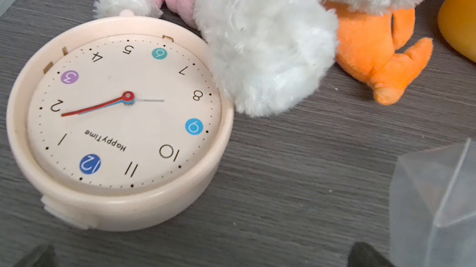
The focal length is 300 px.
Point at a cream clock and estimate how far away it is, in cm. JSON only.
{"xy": [122, 121], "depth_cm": 16.2}
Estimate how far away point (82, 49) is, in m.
0.188
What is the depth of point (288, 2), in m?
0.144
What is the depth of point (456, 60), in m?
0.268
